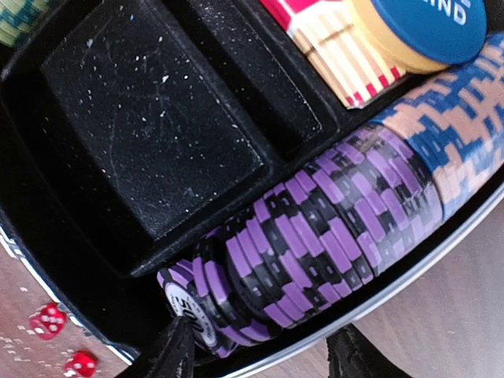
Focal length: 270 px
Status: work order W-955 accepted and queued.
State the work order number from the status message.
W-955
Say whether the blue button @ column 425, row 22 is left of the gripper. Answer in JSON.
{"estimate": false}
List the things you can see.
Purple-and-black poker chips, blue-and-peach chips, a blue round blind button, other chips, a black tray, two red dice and dark gripper tips.
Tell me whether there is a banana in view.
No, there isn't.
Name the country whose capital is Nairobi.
Nairobi is the capital of Kenya.
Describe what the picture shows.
A black tray holds a row of purple-and-black and blue-and-peach poker chips, with a blue round button near the top and two red dice beside the tray.
